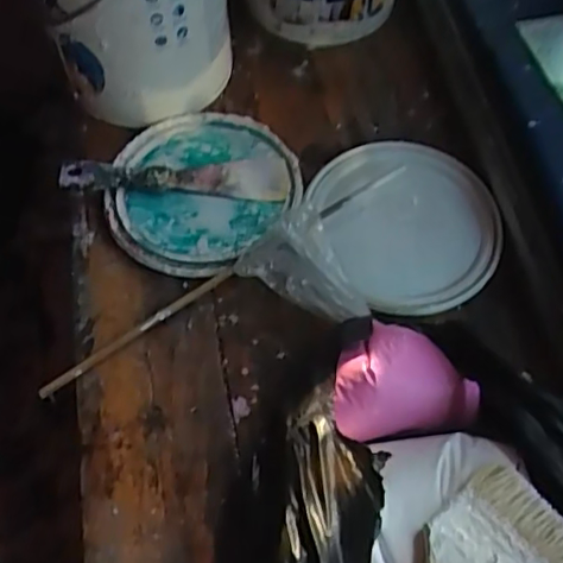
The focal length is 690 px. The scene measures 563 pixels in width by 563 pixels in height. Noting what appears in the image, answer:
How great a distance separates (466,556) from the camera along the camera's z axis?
402mm

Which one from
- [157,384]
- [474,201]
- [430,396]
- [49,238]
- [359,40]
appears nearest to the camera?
[430,396]

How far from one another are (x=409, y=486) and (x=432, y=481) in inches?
0.62

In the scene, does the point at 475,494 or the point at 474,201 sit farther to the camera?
the point at 474,201

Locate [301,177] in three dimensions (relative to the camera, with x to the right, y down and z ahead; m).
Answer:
(0.019, -0.100, 0.658)

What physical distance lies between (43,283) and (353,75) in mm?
875

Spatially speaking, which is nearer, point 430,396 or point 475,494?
point 475,494

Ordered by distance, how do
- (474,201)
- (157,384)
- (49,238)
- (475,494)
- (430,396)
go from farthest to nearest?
(49,238), (474,201), (157,384), (430,396), (475,494)

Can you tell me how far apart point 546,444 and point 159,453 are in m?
0.282

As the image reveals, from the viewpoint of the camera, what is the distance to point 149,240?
61.0 centimetres

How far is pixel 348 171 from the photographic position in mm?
662

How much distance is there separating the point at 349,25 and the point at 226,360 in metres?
0.427

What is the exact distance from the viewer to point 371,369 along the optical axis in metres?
0.485

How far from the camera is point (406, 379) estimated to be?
0.489 metres

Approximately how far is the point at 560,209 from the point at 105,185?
0.403 m

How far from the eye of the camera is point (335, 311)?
0.555 meters

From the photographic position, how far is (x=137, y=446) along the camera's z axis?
540 millimetres

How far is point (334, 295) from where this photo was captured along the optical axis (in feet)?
1.778

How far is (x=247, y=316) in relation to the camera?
0.592 metres

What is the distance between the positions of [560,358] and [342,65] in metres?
0.407

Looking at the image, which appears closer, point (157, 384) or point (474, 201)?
point (157, 384)

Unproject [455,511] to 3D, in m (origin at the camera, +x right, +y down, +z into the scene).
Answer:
(0.105, 0.139, 0.416)

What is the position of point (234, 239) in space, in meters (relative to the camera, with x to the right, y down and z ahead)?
(-0.042, -0.038, 0.614)
